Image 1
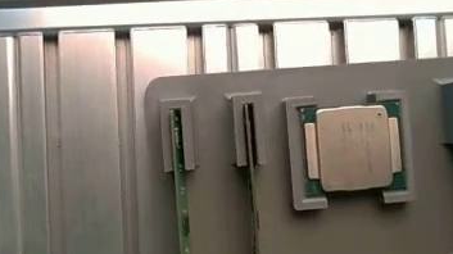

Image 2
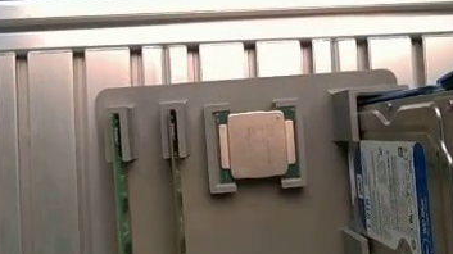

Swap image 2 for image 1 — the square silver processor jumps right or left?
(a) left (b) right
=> b
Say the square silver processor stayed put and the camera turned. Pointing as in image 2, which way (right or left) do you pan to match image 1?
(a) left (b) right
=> a
